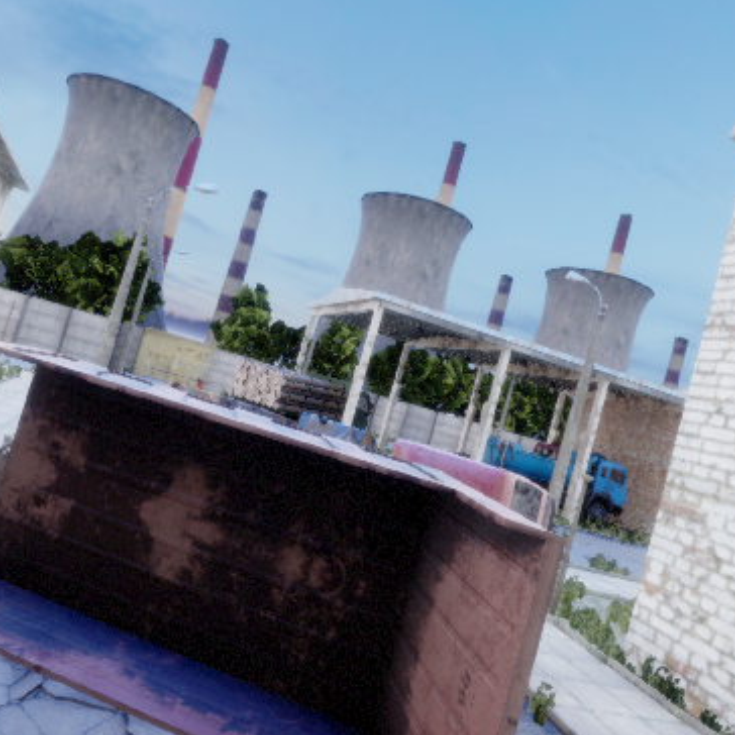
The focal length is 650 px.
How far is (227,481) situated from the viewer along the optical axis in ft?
26.0

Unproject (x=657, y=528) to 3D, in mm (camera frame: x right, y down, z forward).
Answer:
(5749, 3194, 13216)

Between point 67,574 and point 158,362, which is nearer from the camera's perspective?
point 67,574

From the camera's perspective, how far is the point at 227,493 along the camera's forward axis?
7.92m

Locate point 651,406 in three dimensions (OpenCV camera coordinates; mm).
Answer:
(17277, 2389, 40313)

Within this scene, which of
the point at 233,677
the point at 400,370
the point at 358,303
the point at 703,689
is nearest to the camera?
the point at 233,677

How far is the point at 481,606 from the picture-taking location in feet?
18.7

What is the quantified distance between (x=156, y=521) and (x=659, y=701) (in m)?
9.26

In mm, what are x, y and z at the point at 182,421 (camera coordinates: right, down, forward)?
(-2350, 675, 8109)

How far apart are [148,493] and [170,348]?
4639cm

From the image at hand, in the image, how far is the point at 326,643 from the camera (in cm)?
756

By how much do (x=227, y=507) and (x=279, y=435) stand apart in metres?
1.98

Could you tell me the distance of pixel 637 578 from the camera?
23.0 meters

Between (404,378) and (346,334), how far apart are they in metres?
6.87

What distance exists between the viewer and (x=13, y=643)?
6977 millimetres

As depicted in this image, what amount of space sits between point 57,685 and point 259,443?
323 centimetres

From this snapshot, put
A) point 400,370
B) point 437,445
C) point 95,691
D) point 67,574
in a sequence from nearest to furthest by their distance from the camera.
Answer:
point 95,691 → point 67,574 → point 400,370 → point 437,445

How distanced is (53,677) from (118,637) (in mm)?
1175

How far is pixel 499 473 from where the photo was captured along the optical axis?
30.4 feet

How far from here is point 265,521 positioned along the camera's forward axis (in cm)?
781

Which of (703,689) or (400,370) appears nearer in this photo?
(703,689)

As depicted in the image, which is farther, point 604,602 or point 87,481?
point 604,602

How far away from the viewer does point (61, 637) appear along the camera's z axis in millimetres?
7411
